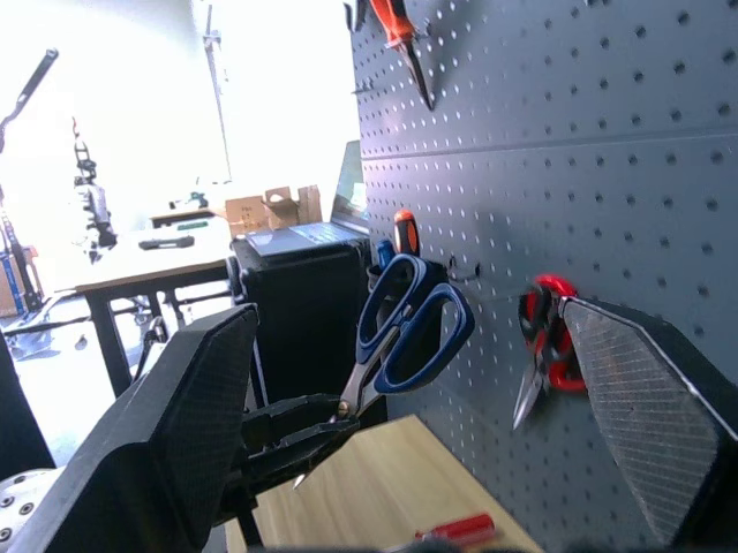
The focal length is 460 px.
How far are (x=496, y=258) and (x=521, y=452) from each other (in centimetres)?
19.2

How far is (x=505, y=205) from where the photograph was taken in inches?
14.98

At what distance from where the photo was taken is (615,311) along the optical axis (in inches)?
3.48

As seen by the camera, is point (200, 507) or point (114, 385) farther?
point (114, 385)

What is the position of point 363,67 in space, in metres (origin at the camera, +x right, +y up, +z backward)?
(0.001, 0.281, -0.608)

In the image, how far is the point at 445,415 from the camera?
0.592 meters

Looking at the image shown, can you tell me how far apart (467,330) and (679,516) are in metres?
0.188

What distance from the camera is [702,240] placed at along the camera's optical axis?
0.236 metres

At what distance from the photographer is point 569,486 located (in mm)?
380

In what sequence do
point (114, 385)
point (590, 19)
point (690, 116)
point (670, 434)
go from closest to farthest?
point (670, 434), point (690, 116), point (590, 19), point (114, 385)

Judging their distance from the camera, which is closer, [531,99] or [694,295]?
[694,295]

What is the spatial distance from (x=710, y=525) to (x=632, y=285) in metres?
0.247

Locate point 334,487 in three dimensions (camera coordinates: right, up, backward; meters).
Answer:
(-0.035, -0.265, -0.565)

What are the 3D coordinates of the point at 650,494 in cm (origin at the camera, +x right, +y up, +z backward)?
(4.9, -3.7, -7.6)

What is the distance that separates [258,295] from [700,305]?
0.757m

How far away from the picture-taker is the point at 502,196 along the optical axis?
383 millimetres

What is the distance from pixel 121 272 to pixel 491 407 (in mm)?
1188

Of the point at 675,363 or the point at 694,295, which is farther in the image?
the point at 694,295

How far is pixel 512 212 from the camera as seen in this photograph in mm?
374

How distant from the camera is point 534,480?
1.399ft

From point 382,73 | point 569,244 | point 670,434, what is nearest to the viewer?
point 670,434

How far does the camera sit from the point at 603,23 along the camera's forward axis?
0.863ft

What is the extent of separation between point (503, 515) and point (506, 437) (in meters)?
0.098
